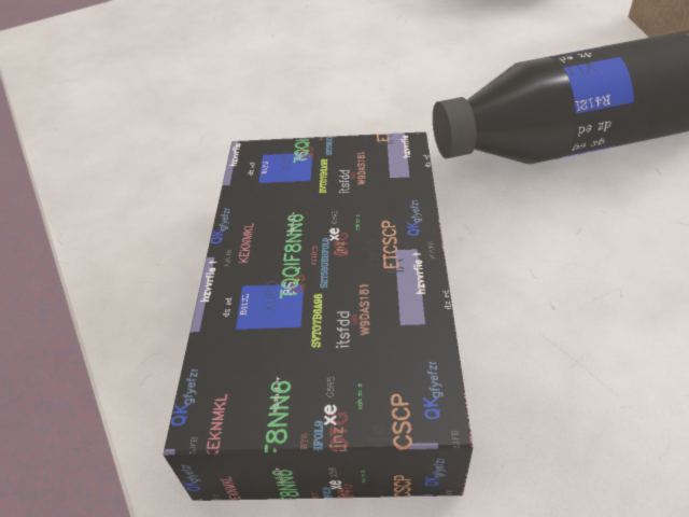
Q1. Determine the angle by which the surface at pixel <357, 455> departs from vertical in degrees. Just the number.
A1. 1

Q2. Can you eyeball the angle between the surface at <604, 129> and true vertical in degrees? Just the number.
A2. 2

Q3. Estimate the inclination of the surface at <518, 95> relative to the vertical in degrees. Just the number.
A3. 54

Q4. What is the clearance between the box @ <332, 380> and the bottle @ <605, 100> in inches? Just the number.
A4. 0.5

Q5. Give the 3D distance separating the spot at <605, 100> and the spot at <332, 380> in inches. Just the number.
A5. 8.0

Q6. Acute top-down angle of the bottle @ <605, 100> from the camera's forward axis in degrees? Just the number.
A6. 80

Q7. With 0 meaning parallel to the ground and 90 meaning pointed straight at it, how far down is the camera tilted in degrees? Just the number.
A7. 47

